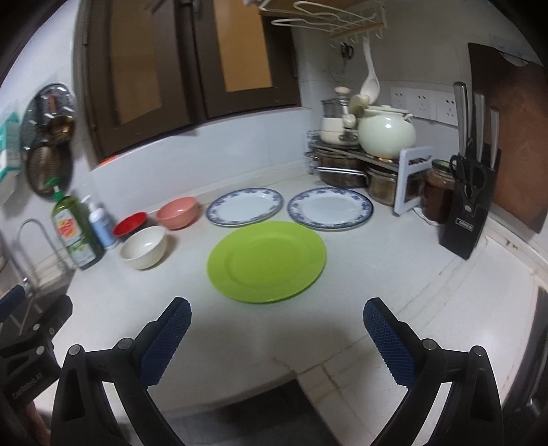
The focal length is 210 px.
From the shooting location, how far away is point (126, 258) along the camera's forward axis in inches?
15.78

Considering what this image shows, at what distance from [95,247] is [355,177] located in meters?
0.814

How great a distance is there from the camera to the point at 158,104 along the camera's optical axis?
0.470 m

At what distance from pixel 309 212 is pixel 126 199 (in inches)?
21.82

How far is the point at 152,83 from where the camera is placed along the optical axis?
42.7cm

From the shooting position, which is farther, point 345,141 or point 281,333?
point 345,141

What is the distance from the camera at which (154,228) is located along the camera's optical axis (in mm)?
465

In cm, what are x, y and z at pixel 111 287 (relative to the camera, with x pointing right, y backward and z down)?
(-38.7, -37.3, 11.9)

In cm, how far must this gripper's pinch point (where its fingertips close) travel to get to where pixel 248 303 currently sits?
20.7

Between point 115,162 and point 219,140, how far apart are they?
0.332m

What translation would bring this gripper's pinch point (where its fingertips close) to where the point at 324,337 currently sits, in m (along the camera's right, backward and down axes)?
(0.062, -0.124, 0.097)

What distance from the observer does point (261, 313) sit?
300 millimetres

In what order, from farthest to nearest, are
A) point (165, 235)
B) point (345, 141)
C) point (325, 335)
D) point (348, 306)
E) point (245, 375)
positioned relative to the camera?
point (345, 141) → point (165, 235) → point (348, 306) → point (325, 335) → point (245, 375)

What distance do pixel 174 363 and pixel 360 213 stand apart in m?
0.483

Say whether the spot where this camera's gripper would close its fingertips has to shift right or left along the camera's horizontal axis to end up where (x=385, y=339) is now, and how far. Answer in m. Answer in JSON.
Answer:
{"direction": "right", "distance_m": 0.049}

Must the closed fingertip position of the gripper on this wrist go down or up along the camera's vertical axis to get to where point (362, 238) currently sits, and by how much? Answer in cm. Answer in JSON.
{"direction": "up", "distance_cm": 3.3}

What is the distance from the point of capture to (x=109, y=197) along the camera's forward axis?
1.635ft

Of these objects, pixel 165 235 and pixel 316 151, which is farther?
pixel 316 151

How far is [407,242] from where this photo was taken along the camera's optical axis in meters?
0.383

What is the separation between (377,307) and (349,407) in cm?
17.6

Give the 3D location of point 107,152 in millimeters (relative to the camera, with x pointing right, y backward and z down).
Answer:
(-540, -471, -267)

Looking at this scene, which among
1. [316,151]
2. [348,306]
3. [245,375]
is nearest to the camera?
[245,375]

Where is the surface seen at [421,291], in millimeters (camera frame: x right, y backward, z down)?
(237, -280, 89)

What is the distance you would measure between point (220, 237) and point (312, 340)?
0.323 meters

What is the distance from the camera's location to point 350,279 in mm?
331

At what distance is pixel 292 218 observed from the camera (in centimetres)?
49.3

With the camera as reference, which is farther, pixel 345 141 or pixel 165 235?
pixel 345 141
